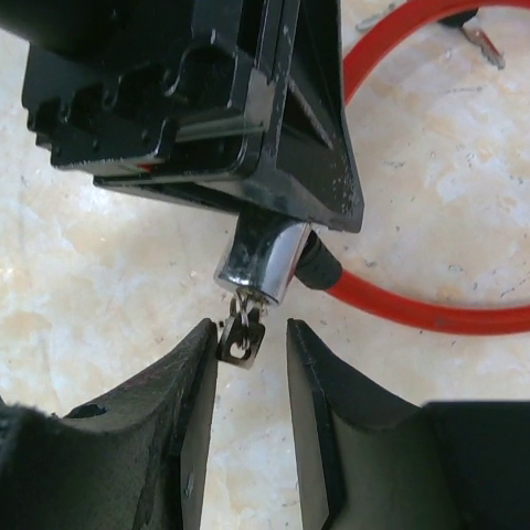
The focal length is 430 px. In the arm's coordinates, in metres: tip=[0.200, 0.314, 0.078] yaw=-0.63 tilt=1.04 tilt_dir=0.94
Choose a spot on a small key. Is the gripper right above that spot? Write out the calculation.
Small key: pixel (465, 21)
Spot straight below the gripper: (254, 327)
Error right in the image ≈ 0.110 m
Error up in the image ≈ 0.163 m
Image right, in the arm's axes = (cos(yaw), sin(yaw)) = (cos(-0.63), sin(-0.63)) = (0.808, -0.589)
Image up, in the arm's axes = (-sin(yaw), cos(yaw)) = (0.589, 0.808)
Move = error right × image right + error up × image up = 0.110 × (0.808, -0.589) + 0.163 × (0.589, 0.808) = (0.185, 0.067) m
New position = tip + move = (0.200, 0.314) + (0.185, 0.067) = (0.385, 0.381) m
Distance to move = √(0.185² + 0.067²) = 0.197 m
Lined up (within 0.02 m)? 0.197 ≥ 0.02, so no
